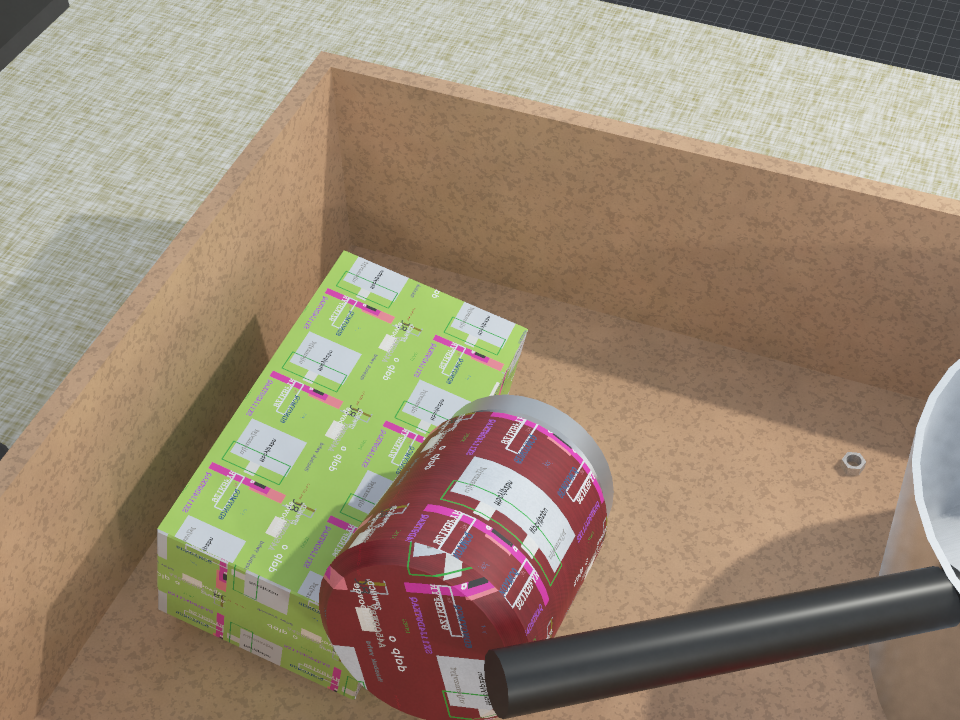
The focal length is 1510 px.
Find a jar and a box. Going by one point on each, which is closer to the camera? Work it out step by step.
Jar: at (468, 555), depth ~ 50.2 cm
Box: at (321, 457), depth ~ 61.9 cm
Depths: 50.2 < 61.9
Answer: jar
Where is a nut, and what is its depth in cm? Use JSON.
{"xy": [853, 458], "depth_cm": 70.2}
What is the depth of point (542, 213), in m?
0.739
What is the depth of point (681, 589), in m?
0.659
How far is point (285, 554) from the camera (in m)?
0.589
